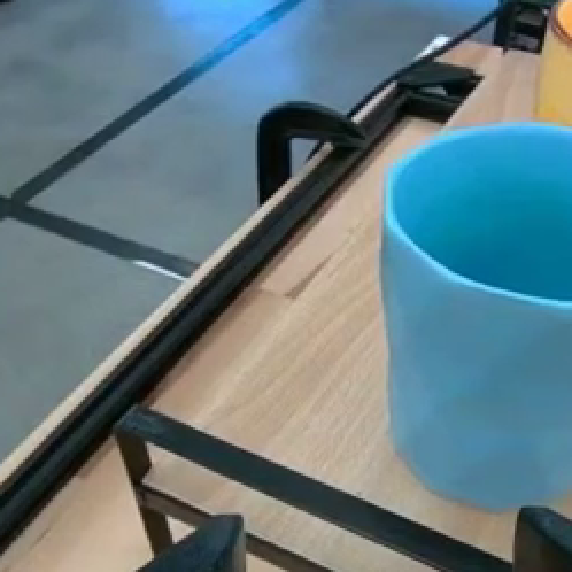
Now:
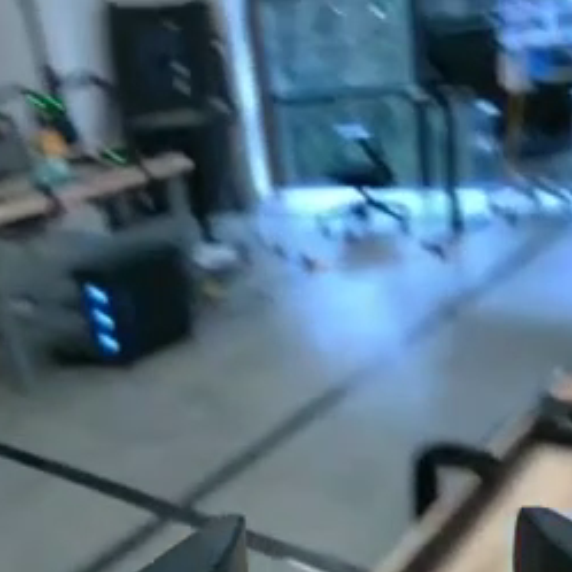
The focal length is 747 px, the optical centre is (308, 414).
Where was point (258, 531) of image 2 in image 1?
[107, 230]
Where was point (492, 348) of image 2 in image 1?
[366, 27]
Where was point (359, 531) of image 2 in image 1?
[211, 227]
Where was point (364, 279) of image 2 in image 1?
out of view
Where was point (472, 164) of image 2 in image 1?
out of view
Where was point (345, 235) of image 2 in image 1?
out of view
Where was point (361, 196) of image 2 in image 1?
out of view
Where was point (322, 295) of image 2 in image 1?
out of view
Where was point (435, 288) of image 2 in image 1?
out of view
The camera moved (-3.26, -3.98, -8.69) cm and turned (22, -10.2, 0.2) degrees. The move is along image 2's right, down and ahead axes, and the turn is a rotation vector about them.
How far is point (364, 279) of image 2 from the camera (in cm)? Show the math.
In image 1: out of view, so can't triangulate
Depth ~ 443.0 cm
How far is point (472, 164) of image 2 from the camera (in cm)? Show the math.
In image 1: out of view, so can't triangulate
Depth ~ 515.6 cm
